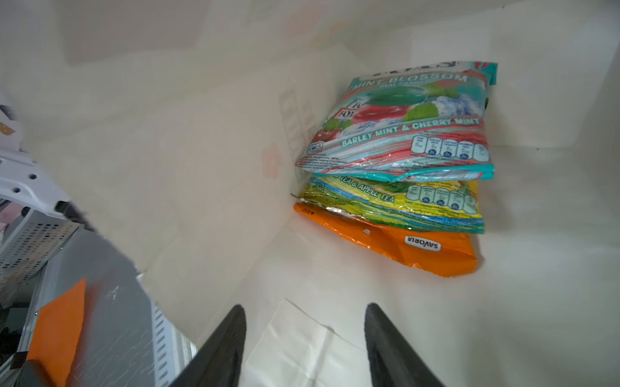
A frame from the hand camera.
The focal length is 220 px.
To bring the tool in line with the orange-edged packet, nudge it right.
The approach-axis offset between the TCP and the orange-edged packet is 2.4 in.
